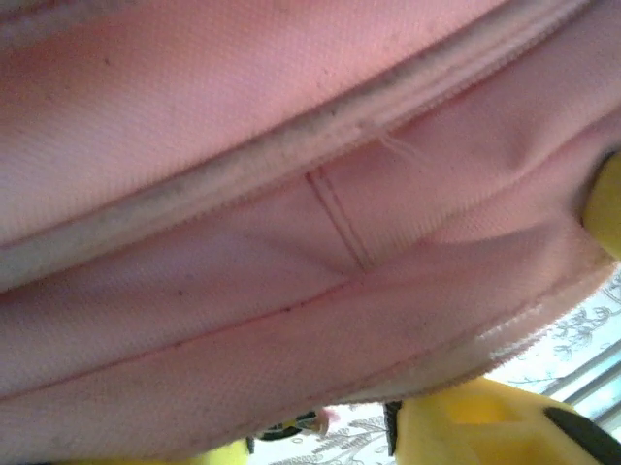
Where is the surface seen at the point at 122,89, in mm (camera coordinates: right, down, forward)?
(-25, -19, 50)

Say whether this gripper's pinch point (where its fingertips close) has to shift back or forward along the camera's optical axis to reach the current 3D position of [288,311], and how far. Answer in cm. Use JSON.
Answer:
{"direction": "back", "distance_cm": 3.5}

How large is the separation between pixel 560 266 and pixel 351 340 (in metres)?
0.037

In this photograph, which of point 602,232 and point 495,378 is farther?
point 495,378

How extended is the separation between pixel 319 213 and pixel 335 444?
0.497 feet

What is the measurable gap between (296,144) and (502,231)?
0.036 meters

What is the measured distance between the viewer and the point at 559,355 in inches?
7.81

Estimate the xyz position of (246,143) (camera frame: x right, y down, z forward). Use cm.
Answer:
(-0.9, -1.3, 5.4)

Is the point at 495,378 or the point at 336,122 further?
the point at 495,378

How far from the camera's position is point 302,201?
2.27 inches

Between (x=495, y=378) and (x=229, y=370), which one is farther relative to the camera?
(x=495, y=378)

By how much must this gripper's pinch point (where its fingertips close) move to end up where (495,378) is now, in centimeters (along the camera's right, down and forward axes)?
(9.0, 3.9, 9.5)

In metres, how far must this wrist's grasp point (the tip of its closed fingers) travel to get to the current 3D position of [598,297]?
0.178

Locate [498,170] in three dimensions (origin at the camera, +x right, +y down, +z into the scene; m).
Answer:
(0.029, -0.010, 0.059)

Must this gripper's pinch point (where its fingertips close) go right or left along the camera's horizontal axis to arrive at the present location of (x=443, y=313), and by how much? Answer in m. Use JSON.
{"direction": "right", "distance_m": 0.018}

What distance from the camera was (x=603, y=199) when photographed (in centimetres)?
6.2

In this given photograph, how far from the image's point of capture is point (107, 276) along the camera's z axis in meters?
0.059

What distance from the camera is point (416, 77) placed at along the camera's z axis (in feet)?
0.177

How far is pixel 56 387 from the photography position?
5.5 cm

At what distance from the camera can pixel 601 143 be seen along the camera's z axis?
0.062 metres

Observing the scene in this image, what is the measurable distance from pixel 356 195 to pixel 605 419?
0.267m

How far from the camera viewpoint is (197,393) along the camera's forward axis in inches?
2.08

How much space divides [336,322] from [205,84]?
0.125 ft

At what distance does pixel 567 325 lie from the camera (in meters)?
0.194
